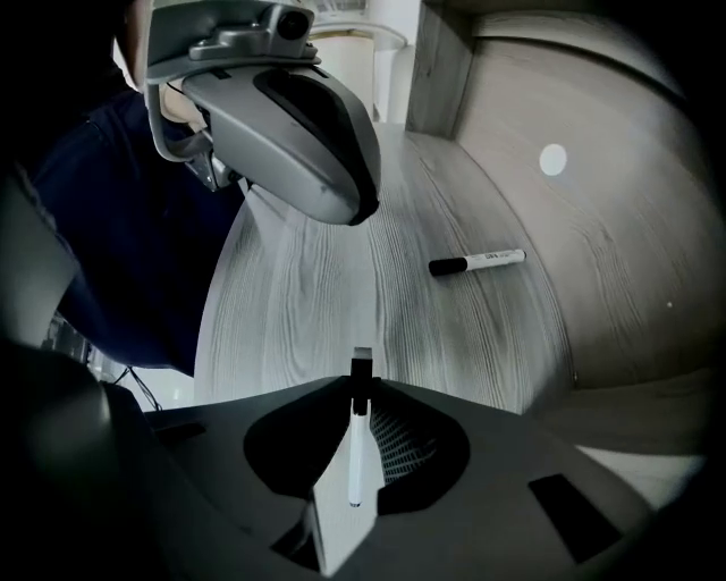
**Question:** Does the camera see the point at (276, 361) at a greater distance than the point at (505, 191)?
A. No
B. Yes
**Answer:** A. No

**Question:** Does the camera see the point at (297, 137) at a greater distance than the point at (218, 311)?
A. Yes
B. No
**Answer:** B. No

**Question:** Does the camera see the point at (465, 170) at a greater distance than the point at (294, 375)?
A. Yes
B. No
**Answer:** A. Yes

**Question:** Distance of the point at (237, 306) from the lens?
A. 314 mm
B. 160 mm
C. 82 mm
**Answer:** B. 160 mm

**Question:** How distant is the point at (237, 306) from the point at (465, 170)?
A. 1348 mm
B. 923 mm
C. 632 mm
D. 433 mm
**Answer:** D. 433 mm

